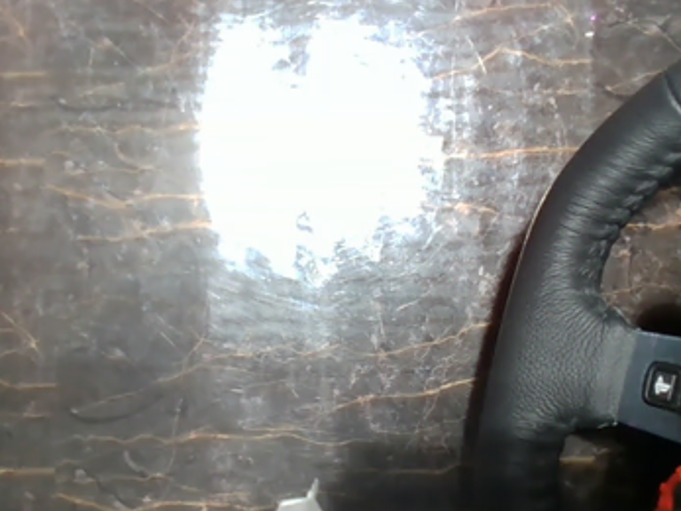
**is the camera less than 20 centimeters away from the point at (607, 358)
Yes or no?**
No.

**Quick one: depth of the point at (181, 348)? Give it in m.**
0.424 meters.

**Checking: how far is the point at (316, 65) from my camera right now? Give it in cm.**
42.7 centimeters.

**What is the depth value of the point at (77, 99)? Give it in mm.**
427 millimeters.

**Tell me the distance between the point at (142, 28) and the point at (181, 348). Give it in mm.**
153 millimeters.

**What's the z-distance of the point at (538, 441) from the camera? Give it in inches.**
13.5 inches.

